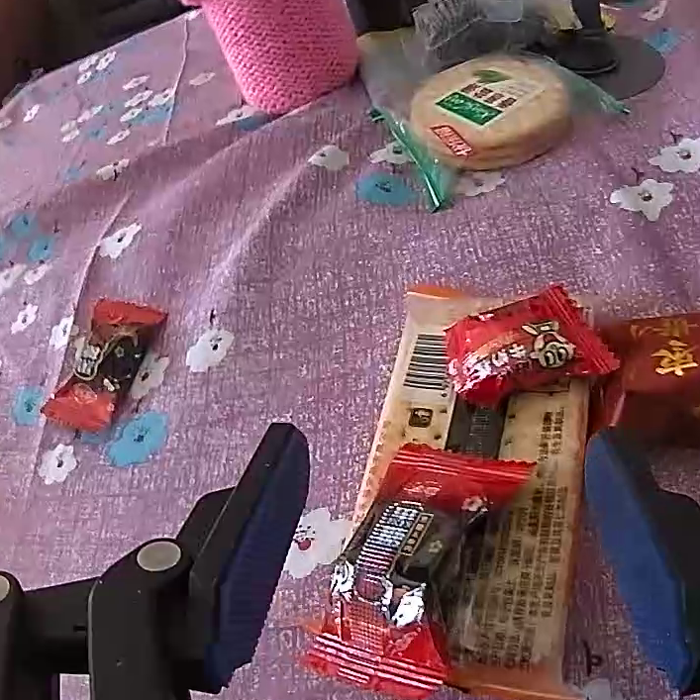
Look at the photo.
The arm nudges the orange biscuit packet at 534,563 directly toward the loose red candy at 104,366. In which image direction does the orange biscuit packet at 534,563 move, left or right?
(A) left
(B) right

(A) left

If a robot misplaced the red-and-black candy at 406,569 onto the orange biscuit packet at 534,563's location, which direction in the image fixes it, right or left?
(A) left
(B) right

(A) left

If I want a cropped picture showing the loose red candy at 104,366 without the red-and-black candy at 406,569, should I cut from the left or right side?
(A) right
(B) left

(A) right

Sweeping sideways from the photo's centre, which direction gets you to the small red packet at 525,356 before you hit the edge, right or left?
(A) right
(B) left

(A) right

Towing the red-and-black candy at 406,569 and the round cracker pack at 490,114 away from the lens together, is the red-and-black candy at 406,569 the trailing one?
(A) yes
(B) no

(A) yes

